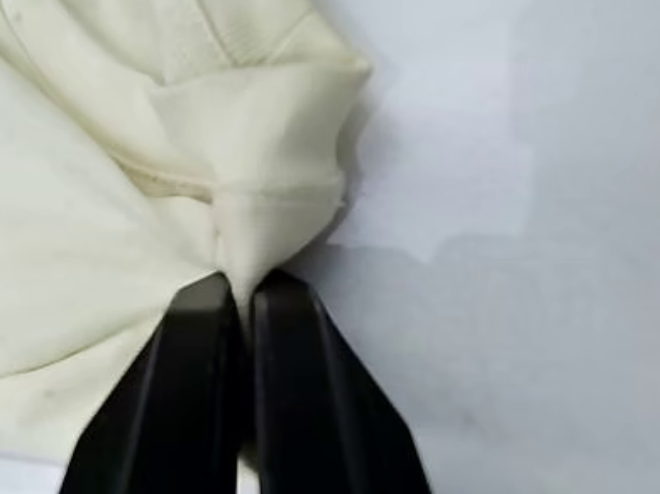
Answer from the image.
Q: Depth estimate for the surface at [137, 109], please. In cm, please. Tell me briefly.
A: Roughly 10.4 centimeters from the viewpoint.
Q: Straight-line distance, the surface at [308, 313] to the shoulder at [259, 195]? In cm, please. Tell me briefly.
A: It comes to 2.2 centimeters.
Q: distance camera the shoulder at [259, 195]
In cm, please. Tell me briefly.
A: Somewhere near 8.1 centimeters.
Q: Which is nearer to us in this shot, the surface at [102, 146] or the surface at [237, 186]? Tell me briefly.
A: The surface at [237, 186] sits closer.
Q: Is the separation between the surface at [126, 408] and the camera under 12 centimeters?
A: Yes.
